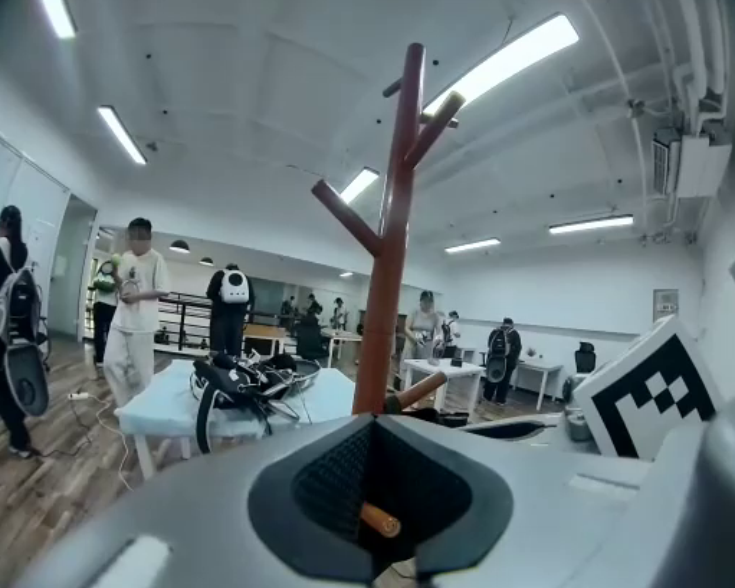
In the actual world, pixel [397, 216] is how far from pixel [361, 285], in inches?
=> 211.9 in
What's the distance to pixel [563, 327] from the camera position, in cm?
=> 328.2 cm
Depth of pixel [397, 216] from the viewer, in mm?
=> 215 mm
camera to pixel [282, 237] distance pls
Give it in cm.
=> 416.1 cm
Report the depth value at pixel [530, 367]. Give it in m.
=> 3.194 m
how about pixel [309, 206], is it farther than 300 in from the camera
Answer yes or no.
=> no
